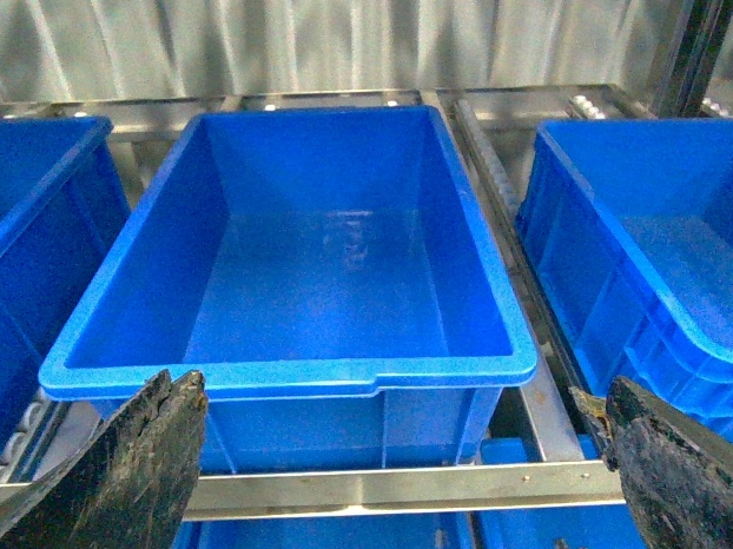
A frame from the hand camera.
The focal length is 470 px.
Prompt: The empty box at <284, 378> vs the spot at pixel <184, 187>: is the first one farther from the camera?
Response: no

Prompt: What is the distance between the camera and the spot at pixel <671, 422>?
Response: ~79mm

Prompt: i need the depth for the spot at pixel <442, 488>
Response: ~401mm

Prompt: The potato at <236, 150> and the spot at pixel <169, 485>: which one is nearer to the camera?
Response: can't see any potato

